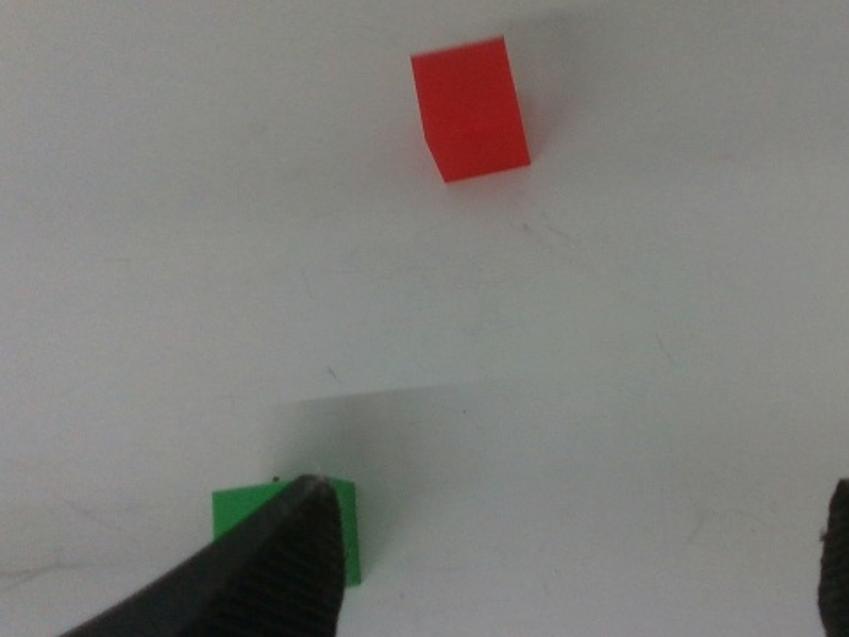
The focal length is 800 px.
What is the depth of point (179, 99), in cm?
47.5
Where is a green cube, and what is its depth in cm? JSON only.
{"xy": [234, 501], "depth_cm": 36.6}
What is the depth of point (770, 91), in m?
0.45
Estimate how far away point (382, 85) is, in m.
0.47
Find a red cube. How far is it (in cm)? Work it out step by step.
Location: (462, 76)
Edges: (456, 48), (483, 174)
Size in pixels = √((483 − 456)² + (174 − 48)²) = 129 px
Real size ≈ 6.8 cm
Distance from the camera = focal length × real size ÷ size in pixels = 800 × 6.8 ÷ 129 = 42.2 cm
